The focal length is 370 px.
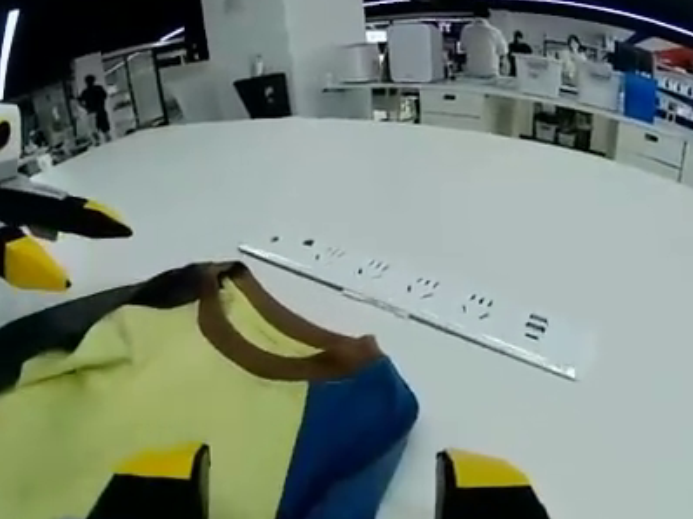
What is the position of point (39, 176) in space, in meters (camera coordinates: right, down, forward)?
(-1.171, -0.343, 1.021)

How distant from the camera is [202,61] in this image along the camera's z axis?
281.0 centimetres

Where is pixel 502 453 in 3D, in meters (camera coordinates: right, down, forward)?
(0.076, 0.090, 0.145)

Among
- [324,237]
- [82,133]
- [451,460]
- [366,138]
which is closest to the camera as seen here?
[451,460]

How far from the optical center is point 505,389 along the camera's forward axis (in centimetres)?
17.9

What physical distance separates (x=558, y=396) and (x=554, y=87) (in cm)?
203.7

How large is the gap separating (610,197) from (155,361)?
0.553 m

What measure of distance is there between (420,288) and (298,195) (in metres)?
0.241

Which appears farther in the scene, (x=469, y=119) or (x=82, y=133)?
(x=82, y=133)

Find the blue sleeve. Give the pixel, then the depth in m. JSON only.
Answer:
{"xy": [329, 497], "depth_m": 0.115}

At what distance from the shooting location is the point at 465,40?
11.168 feet

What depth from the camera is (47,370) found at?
0.580 feet

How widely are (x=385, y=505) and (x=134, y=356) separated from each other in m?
0.174

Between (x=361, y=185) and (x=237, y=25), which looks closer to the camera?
(x=361, y=185)

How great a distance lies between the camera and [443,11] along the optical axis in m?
5.177

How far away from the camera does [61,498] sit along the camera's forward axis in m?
0.109

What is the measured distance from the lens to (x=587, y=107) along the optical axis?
1.505m

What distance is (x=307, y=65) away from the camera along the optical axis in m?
2.448

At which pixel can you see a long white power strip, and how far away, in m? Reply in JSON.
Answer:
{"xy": [434, 305], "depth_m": 0.246}
